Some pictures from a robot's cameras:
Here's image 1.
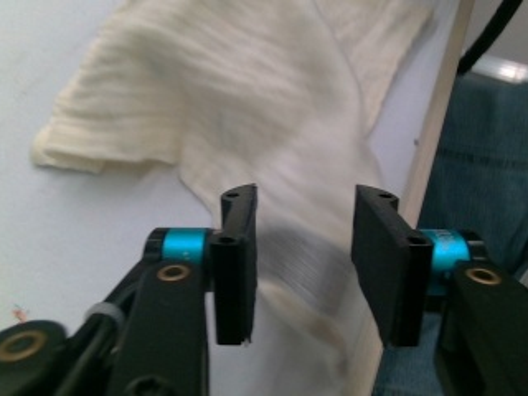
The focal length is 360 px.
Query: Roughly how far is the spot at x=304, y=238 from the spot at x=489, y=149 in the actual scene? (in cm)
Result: 22.6 centimetres.
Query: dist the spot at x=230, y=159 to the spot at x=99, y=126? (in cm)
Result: 7.9 centimetres.
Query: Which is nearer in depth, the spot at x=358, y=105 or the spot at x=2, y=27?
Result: The spot at x=358, y=105.
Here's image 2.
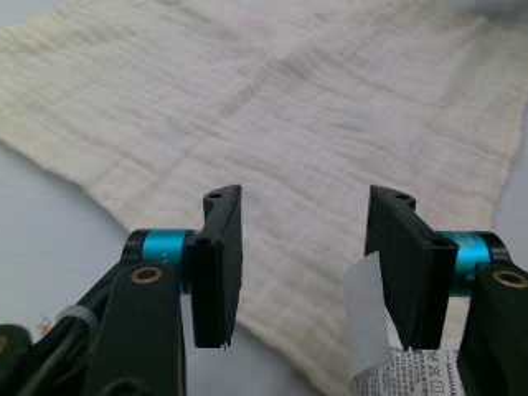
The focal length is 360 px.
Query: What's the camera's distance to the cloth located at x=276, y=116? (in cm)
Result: 19.9 centimetres.
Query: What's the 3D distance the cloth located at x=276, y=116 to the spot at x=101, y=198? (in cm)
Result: 10.0 centimetres.
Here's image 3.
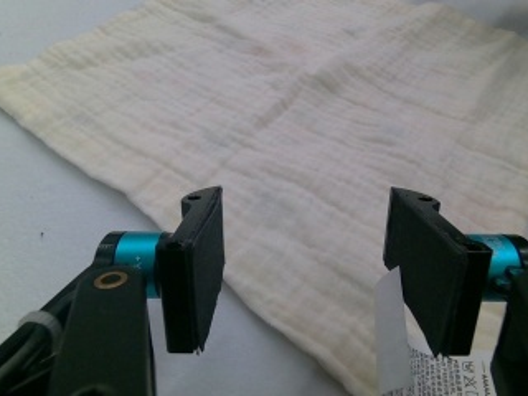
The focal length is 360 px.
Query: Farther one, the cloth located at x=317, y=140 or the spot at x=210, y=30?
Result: The spot at x=210, y=30.
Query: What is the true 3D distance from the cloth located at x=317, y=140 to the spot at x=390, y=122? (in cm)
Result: 4.9 centimetres.
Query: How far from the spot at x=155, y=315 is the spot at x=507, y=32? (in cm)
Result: 34.5 centimetres.
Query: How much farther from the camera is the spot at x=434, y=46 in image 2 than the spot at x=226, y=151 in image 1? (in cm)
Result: 5.8 centimetres.
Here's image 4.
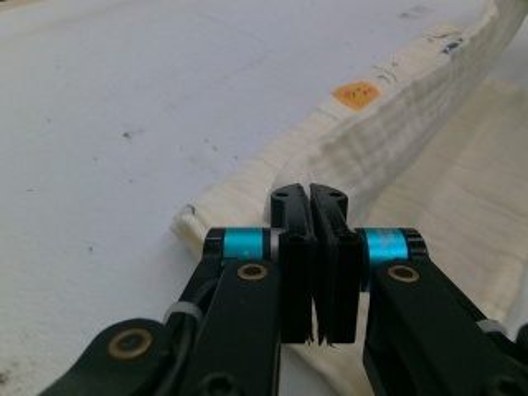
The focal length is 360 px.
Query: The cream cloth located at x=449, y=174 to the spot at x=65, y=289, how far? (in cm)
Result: 23.0 centimetres.
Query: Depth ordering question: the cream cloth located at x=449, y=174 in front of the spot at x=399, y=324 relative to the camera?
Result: No.
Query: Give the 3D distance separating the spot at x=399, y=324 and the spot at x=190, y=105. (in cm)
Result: 23.8 centimetres.
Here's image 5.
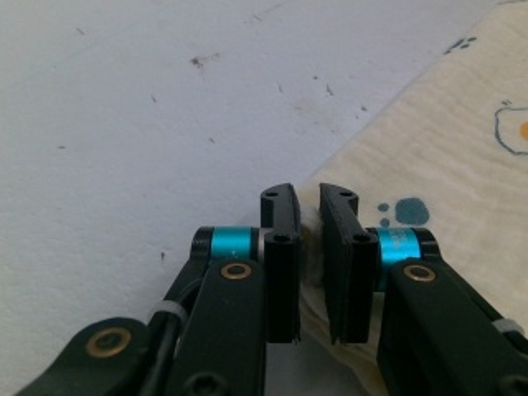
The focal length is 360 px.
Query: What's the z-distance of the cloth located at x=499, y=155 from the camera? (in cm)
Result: 12.2 centimetres.
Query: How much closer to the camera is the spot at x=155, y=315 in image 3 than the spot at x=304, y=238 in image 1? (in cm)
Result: 5.7 centimetres.
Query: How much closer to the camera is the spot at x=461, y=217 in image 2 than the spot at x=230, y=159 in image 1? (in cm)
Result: 3.6 centimetres.
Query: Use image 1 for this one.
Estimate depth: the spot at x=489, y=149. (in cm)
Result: 30.4 centimetres.
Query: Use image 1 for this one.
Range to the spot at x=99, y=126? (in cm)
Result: 20.6 centimetres.
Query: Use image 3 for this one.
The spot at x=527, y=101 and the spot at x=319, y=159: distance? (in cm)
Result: 15.8 centimetres.
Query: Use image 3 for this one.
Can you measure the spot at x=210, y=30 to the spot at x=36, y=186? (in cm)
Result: 17.2 centimetres.
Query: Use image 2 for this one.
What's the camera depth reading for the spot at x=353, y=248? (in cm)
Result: 14.9 centimetres.
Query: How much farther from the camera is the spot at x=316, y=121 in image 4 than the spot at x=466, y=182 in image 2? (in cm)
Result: 7.1 centimetres.
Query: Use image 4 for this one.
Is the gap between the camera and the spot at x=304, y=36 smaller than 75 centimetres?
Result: Yes.
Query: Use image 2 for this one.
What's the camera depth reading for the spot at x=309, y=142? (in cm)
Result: 18.7 centimetres.
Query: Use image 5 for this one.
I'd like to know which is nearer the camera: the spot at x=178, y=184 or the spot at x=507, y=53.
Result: The spot at x=178, y=184.
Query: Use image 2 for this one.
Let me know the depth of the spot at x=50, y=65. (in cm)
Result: 21.2 centimetres.
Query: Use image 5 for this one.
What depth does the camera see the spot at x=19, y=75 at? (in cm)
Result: 15.0 centimetres.
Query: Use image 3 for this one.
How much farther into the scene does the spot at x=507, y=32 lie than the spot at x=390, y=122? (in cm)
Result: 8.1 centimetres.
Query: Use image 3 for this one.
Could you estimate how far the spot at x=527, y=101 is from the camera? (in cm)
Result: 23.2 centimetres.
